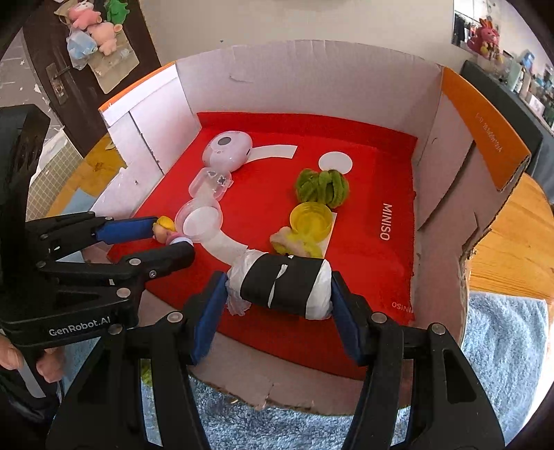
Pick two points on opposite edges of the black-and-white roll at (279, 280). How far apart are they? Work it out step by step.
Physical span: about 3.0 cm
Endpoints: (278, 310), (281, 255)
Apparent span = sqrt((281 - 278)^2 + (310 - 255)^2) = 55 px
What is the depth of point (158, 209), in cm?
19.1
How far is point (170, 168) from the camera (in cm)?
23.0
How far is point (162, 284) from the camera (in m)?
0.140
